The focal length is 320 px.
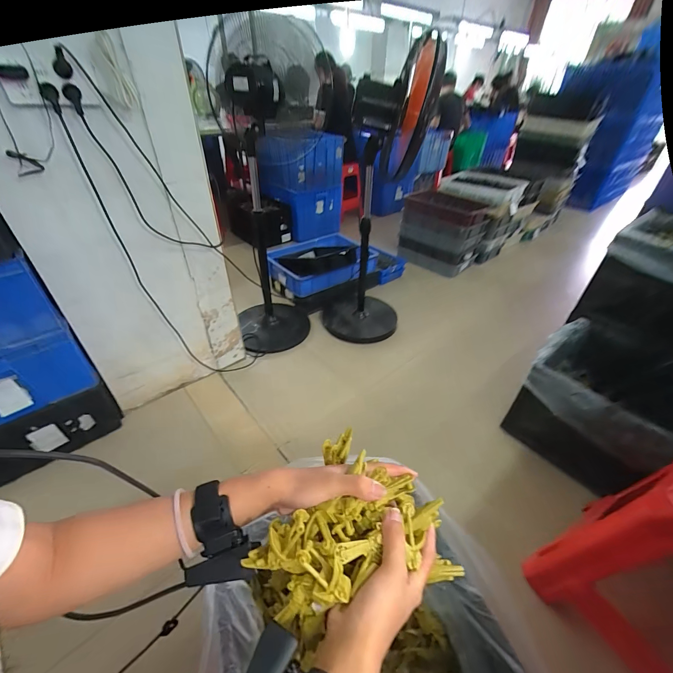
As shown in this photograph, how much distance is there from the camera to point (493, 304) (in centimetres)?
196.9

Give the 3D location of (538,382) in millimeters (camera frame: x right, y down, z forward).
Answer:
(655, 150, 1029)

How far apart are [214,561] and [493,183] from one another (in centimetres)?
266.5

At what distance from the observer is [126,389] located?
4.022 ft

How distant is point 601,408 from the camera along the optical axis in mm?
913

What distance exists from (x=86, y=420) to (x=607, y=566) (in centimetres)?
151.6

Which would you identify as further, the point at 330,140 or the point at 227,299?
the point at 330,140

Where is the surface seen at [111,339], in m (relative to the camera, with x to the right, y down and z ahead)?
(-0.779, 0.011, 1.100)

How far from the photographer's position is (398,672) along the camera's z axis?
602 millimetres

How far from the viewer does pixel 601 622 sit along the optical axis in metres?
0.766

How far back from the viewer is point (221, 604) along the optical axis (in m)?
0.543

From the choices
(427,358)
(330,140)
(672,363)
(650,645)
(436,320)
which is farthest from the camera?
(330,140)

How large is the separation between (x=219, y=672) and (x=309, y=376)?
1.001 m

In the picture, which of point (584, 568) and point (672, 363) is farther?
point (672, 363)

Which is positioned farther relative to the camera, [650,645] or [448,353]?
[448,353]

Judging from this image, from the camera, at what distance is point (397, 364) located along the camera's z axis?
1.472 meters

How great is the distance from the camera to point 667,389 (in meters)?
1.134

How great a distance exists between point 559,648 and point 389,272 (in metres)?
1.768

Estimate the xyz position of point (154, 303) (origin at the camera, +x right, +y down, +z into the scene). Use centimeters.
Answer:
(-62.2, -11.4, 108.5)

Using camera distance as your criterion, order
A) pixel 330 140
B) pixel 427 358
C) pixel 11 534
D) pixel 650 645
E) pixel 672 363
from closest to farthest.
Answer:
pixel 11 534
pixel 650 645
pixel 672 363
pixel 427 358
pixel 330 140

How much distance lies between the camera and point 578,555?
731mm

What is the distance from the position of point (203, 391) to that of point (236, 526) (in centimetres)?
112.3

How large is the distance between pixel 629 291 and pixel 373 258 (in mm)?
1187
